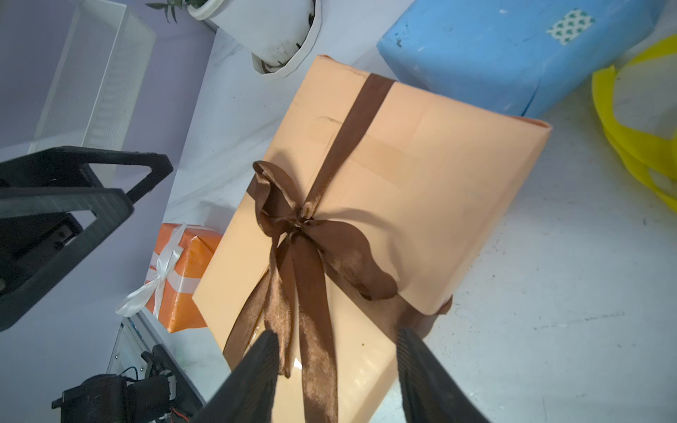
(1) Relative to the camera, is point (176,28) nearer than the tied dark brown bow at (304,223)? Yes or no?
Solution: No.
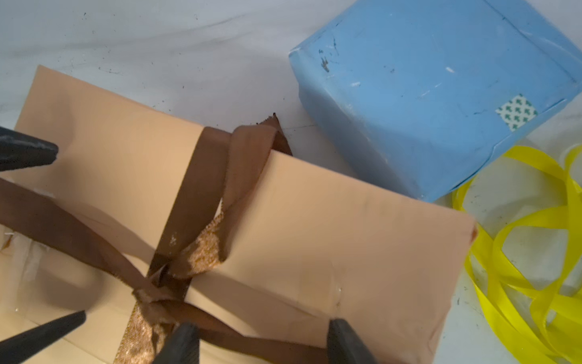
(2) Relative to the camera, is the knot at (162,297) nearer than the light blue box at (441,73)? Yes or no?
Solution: Yes.
